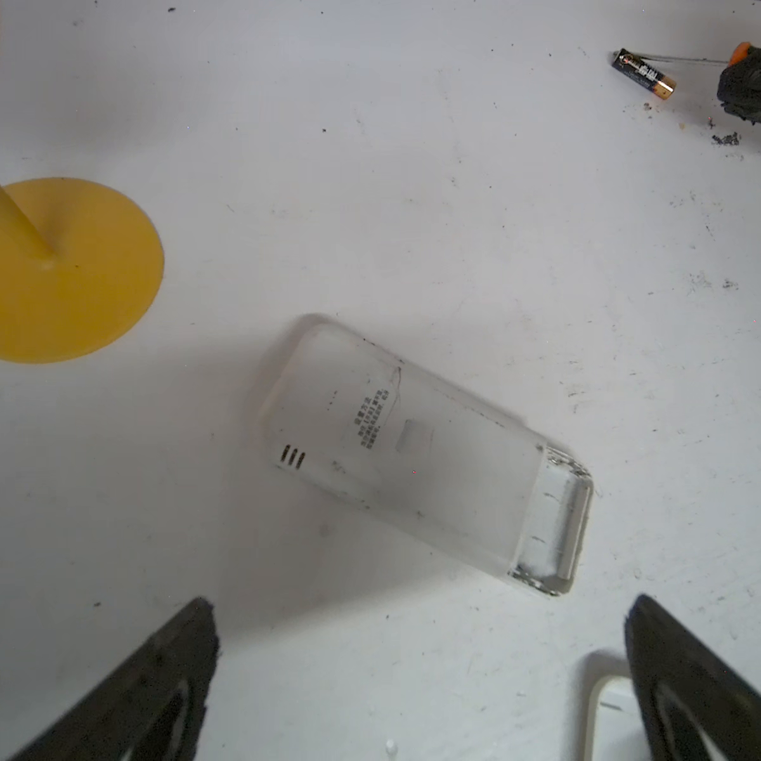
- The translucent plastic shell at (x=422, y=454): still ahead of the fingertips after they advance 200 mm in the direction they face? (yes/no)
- no
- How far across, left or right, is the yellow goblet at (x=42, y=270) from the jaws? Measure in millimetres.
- left by 138 mm
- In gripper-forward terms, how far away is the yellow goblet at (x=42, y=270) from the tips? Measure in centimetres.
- 9.8 cm
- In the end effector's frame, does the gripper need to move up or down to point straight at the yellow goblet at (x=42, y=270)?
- up
